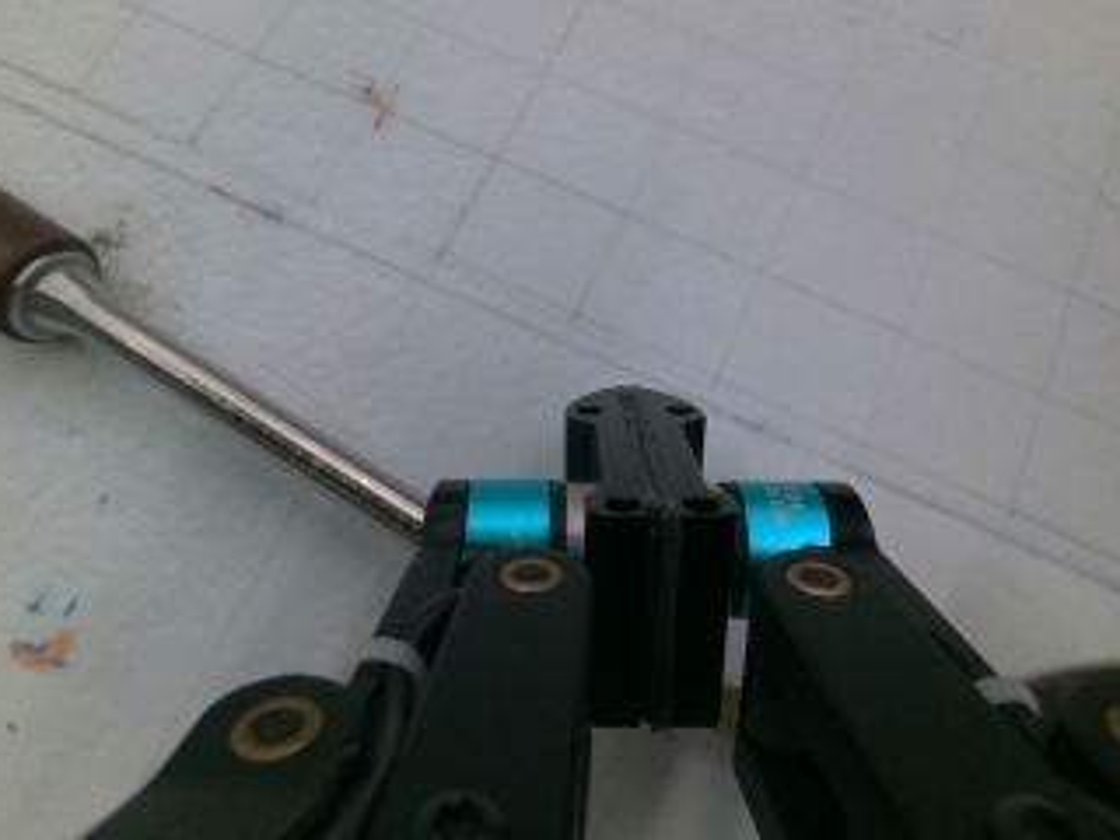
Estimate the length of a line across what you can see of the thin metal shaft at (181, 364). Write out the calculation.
Real size ≈ 6.2 cm
Endpoints: (25, 281), (401, 483)
Size in pixels = √((401 - 25)² + (483 - 281)²) = 427 px
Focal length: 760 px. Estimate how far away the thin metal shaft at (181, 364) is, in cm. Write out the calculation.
Distance = focal length · real size / size in pixels = 760 · 6.2 / 427 = 11.0 cm
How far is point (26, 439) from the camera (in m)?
0.111
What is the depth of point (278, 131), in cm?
12.8
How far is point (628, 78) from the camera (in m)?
0.133
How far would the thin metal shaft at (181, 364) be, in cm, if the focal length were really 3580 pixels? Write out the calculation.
Distance = focal length · real size / size in pixels = 3580 · 6.2 / 427 = 52.0 cm
